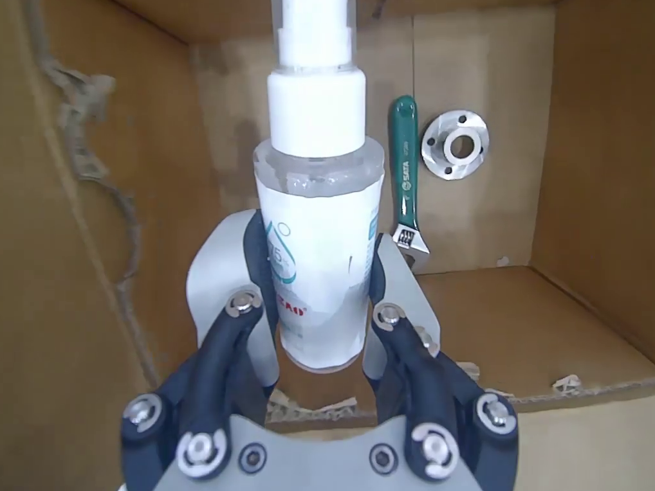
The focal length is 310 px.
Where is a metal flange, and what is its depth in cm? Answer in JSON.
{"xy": [455, 147], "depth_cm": 25.9}
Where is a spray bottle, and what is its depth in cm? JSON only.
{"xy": [315, 207], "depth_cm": 8.7}
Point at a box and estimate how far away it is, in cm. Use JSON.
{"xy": [616, 112], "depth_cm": 18.1}
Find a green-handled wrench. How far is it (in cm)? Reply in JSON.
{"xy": [405, 171], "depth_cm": 26.7}
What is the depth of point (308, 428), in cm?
17.3
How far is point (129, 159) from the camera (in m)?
0.163
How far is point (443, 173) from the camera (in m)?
0.260
